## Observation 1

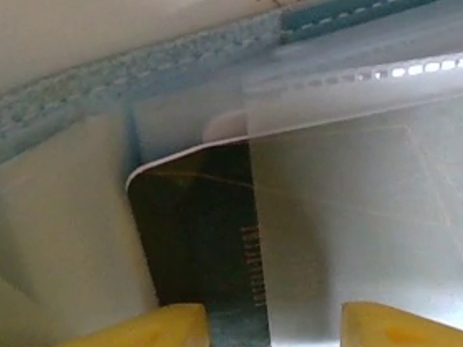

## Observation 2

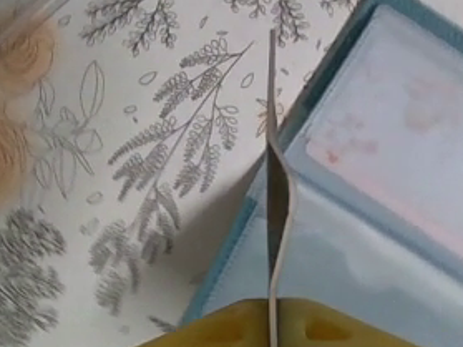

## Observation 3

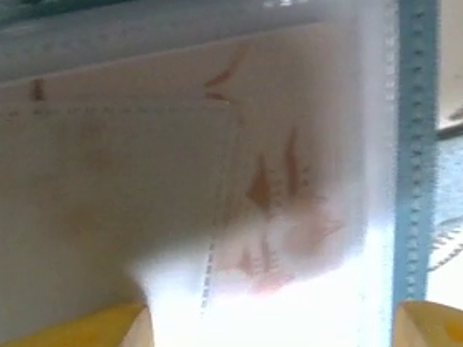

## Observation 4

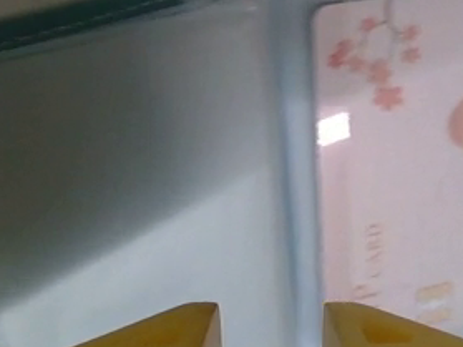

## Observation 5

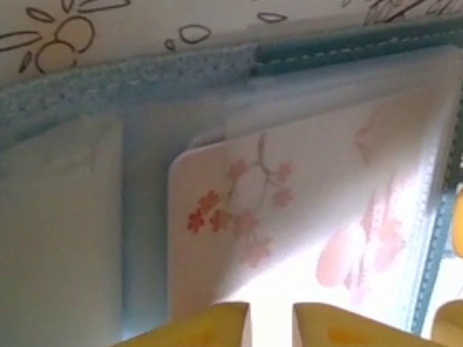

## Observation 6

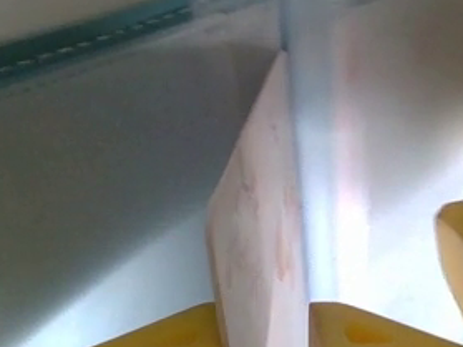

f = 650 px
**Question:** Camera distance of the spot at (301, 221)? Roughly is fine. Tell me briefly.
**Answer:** Looks like 14 centimeters.

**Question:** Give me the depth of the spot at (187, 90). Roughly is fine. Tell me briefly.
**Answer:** The spot at (187, 90) sits about 12 centimeters away.

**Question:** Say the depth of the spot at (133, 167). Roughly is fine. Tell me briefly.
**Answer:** It's roughly 12 centimeters from the lens.

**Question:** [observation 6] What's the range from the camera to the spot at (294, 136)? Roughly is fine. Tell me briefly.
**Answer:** Maybe 13 centimeters.

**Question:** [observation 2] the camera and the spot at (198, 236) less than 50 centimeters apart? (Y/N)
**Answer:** Y

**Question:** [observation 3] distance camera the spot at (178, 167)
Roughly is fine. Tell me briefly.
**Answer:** Its depth is about 9 centimeters.

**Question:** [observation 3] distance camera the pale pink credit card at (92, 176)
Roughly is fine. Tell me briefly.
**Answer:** The camera is 9 centimeters from the pale pink credit card at (92, 176).

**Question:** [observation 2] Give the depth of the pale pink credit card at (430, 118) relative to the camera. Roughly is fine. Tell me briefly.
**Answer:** About 24 centimeters from the camera.

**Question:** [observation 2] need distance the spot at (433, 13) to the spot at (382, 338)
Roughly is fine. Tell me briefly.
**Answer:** Looks like 19 centimeters.

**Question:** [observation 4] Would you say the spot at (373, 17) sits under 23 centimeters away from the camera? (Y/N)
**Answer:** Y

